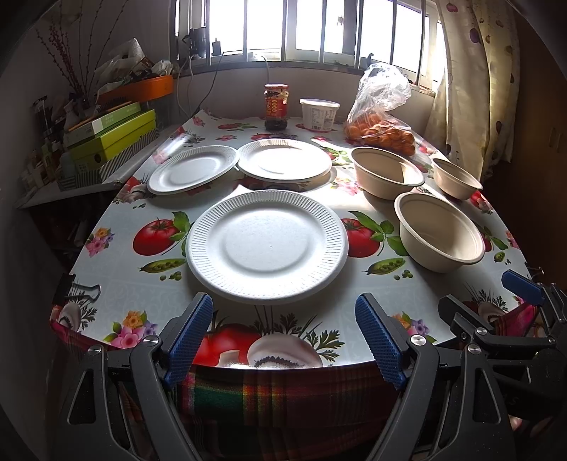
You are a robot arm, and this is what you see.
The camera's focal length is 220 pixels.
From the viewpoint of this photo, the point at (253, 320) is 17.6 cm away.
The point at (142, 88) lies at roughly 47.0 cm from the camera.
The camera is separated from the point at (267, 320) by 17.5 cm.
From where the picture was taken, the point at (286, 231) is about 25.5 cm away.
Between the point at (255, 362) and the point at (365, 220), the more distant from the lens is the point at (365, 220).
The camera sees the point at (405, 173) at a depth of 32.6 cm.
